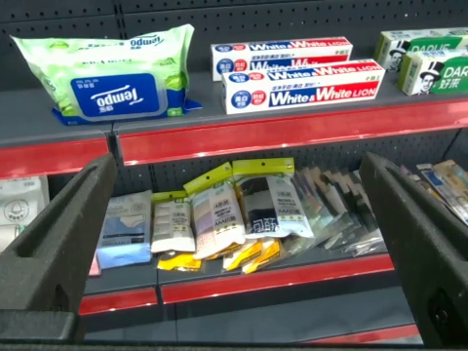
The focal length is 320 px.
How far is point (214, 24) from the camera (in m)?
0.603
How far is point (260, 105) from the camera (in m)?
0.414
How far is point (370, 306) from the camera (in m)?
1.010
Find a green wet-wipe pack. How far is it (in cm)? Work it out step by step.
Location: (110, 73)
Endpoints: (39, 80), (187, 70)
Apparent size = √((187 − 39)² + (80 − 70)²) = 148 px
Physical size ≈ 17.0 cm
Distance = focal length × physical size ÷ apparent size = 320 × 17.0 ÷ 148 = 36.8 cm
